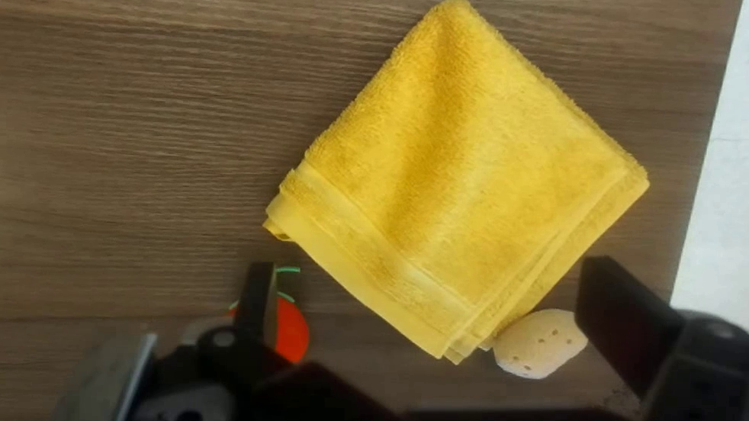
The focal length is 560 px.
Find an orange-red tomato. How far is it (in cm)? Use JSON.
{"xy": [291, 332], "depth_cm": 37.2}
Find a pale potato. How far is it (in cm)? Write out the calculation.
Position in the image: (541, 342)
Opposite edges: (521, 318), (556, 369)
Span in pixels = sqrt((556 - 521)**2 + (369 - 318)**2) = 62 px
True span ~ 4.1 cm
Depth = focal length * true span / span in pixels = 560 * 4.1 / 62 = 37.0 cm
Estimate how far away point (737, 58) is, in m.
0.340
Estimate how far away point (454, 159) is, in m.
0.333
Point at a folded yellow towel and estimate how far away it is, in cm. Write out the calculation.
Position in the image: (458, 181)
Opposite edges: (353, 296), (554, 83)
Span in pixels = sqrt((554 - 353)**2 + (296 - 83)**2) = 293 px
True span ~ 17.6 cm
Depth = focal length * true span / span in pixels = 560 * 17.6 / 293 = 33.6 cm
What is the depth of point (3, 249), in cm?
36.0
